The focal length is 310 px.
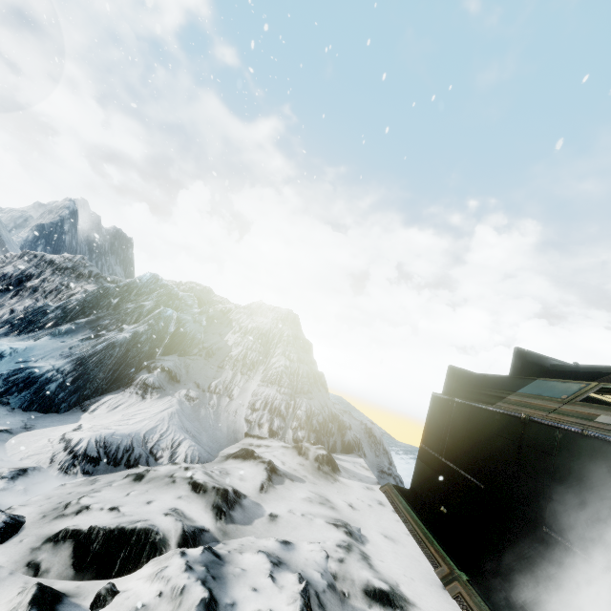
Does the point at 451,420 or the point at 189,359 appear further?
the point at 189,359

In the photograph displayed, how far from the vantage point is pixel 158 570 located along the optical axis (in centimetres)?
321

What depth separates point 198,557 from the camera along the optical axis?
353 cm

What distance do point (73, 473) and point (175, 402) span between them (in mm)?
3526

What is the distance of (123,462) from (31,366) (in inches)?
185

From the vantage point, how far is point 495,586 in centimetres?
478

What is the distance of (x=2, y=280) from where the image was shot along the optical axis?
1476 cm

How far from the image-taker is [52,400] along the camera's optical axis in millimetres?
8398

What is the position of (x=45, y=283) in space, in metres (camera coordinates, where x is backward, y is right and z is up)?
(-15.41, -13.12, 1.13)

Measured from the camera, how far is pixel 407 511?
682 centimetres

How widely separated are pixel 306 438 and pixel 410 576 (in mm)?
5772

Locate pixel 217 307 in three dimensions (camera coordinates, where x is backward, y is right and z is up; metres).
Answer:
(-16.25, -4.70, -0.13)

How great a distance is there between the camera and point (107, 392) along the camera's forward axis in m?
9.43

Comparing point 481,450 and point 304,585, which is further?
point 481,450

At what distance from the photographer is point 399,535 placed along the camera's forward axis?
5.99m

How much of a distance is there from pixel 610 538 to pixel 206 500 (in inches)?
210

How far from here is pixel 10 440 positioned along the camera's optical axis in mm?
6520

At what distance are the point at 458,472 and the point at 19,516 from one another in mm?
7752

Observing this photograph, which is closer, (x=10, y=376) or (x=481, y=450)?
(x=481, y=450)

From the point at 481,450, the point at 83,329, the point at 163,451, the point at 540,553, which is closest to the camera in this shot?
the point at 540,553

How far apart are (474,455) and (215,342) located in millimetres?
10360

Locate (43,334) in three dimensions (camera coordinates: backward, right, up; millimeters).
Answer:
(-10469, -8980, -998)

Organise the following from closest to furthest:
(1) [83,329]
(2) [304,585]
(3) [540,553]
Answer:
(2) [304,585] → (3) [540,553] → (1) [83,329]
